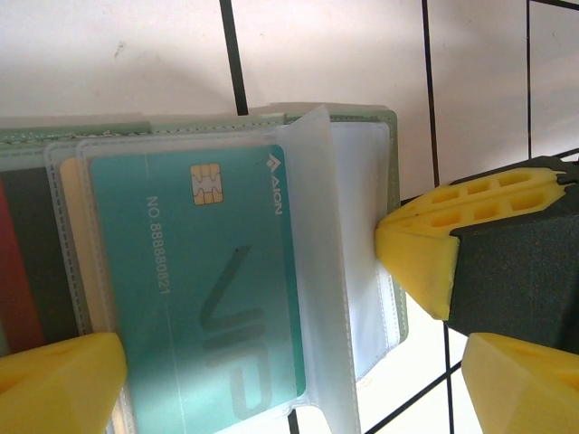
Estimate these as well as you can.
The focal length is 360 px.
The camera is separated from the teal card located at (x=209, y=281) by 104 mm.
The range from the camera to the point at (x=494, y=167) is 203 mm.
From the look of it, the point at (x=385, y=344) is 148 mm from the camera.
The camera is separated from the point at (x=357, y=118) by 142 mm.
In camera coordinates, the point at (x=444, y=259) has a depth of 113 mm.
